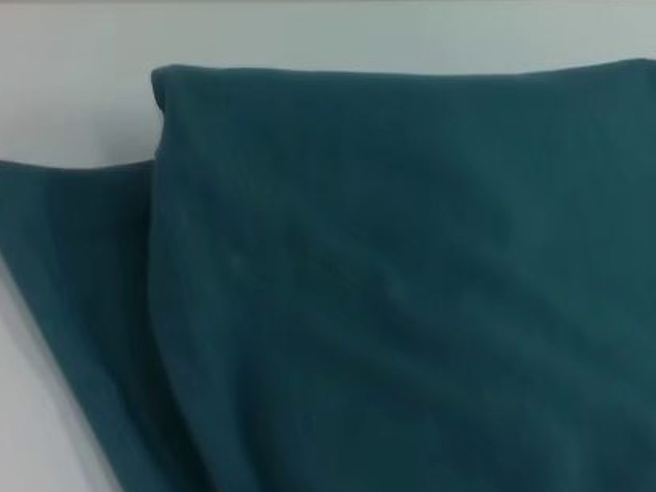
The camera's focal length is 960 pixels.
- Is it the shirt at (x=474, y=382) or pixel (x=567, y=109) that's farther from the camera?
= pixel (x=567, y=109)
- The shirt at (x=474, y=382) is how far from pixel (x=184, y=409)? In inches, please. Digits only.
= 2.9
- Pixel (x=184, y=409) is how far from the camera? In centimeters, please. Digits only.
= 21.7
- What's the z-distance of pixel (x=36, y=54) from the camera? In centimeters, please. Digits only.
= 30.0
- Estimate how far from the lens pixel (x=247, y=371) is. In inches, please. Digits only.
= 8.8
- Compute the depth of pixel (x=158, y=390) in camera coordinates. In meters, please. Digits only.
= 0.222
